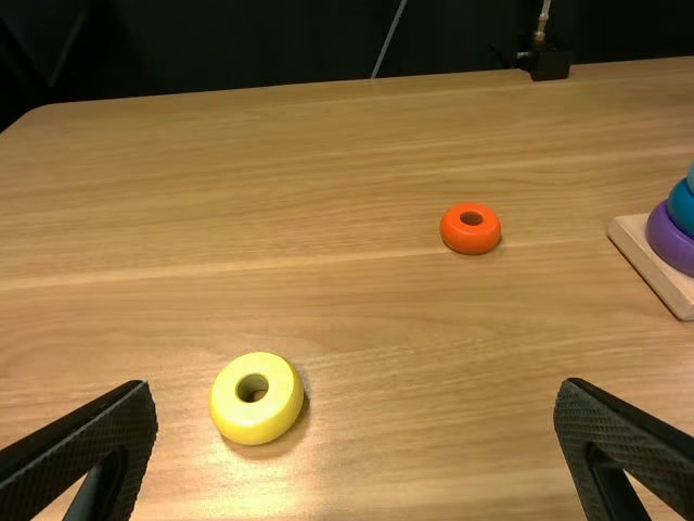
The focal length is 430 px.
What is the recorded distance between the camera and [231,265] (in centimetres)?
31.5

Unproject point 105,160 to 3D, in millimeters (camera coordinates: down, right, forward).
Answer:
(-104, -260, 447)

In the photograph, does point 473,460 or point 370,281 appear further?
point 370,281

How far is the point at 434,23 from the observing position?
2.002ft

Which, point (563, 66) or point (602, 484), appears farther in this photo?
point (563, 66)

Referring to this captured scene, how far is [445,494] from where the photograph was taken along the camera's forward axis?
0.630ft

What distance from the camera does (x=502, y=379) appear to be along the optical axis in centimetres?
23.3

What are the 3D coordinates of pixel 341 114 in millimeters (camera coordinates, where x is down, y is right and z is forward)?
(-168, -11, 494)

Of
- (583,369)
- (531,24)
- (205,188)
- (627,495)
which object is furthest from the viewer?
(531,24)

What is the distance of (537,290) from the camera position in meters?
0.280

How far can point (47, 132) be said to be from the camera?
1.659 feet

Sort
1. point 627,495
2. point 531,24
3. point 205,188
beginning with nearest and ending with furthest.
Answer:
point 627,495 < point 205,188 < point 531,24

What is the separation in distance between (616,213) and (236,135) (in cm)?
37.8

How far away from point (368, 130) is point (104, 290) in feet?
0.980

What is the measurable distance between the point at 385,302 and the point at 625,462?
8.59 inches

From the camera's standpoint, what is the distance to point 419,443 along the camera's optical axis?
21.0 centimetres

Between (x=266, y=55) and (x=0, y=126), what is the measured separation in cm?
36.0

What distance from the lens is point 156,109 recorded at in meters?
0.540

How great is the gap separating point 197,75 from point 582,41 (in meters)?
0.592

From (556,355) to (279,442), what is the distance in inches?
6.37

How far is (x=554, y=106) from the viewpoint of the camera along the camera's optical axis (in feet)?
1.576

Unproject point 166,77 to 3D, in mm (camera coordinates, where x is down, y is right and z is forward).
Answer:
(-267, -272, 621)
